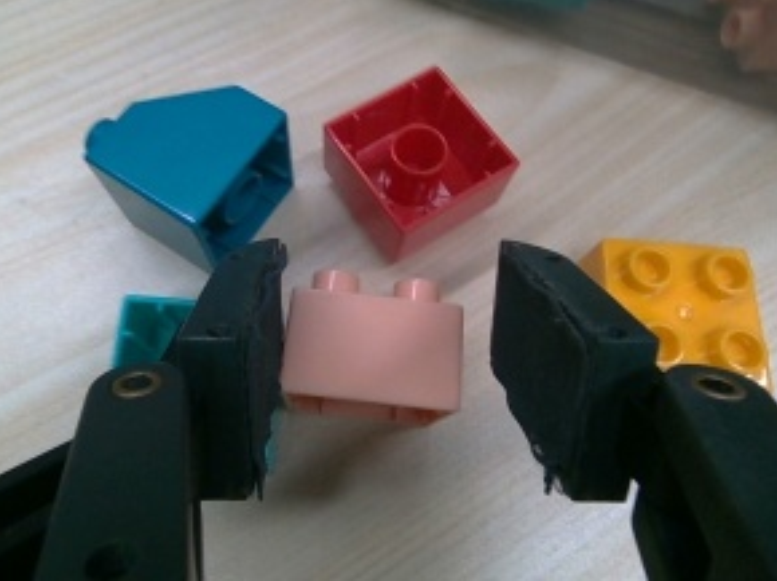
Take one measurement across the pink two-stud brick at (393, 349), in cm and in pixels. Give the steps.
Real size ≈ 2.7 cm
Opposite edges: (284, 339), (463, 356)
Size in pixels = √((463 - 284)² + (356 - 339)²) = 180 px
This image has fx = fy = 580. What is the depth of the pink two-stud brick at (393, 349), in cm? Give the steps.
Distance = focal length · real size / size in pixels = 580 · 2.7 / 180 = 8.7 cm
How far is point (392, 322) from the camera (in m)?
0.089
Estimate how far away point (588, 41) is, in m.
0.164
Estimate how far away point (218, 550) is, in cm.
12.0
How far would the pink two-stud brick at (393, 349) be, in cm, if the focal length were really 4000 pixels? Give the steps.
Distance = focal length · real size / size in pixels = 4000 · 2.7 / 180 = 60.0 cm
